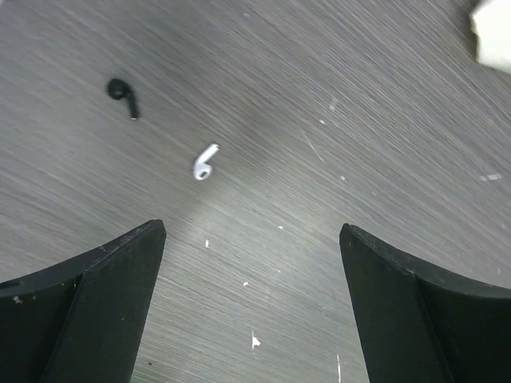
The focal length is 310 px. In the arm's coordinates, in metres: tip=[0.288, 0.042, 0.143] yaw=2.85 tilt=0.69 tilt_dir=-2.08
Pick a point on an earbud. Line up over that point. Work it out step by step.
Earbud: at (117, 89)
Spot straight below the gripper: (227, 181)
Offset right in the picture ≈ -0.083 m
Offset up in the picture ≈ 0.074 m
Picture right, in the arm's axes = (cos(yaw), sin(yaw)) = (cos(2.85), sin(2.85)) = (-0.958, 0.287)
Picture up, in the arm's axes = (-sin(yaw), cos(yaw)) = (-0.287, -0.958)
Move = offset right * picture right + offset up * picture up = -0.083 * (-0.958, 0.287) + 0.074 * (-0.287, -0.958) = (0.058, -0.095) m
New position = tip + move = (0.288, 0.042) + (0.058, -0.095) = (0.346, -0.053) m
Distance to move = sqrt(0.058^2 + (-0.095)^2) = 0.111 m
Lined up before moving (within 0.02 m)? 0.111 >= 0.02, so no
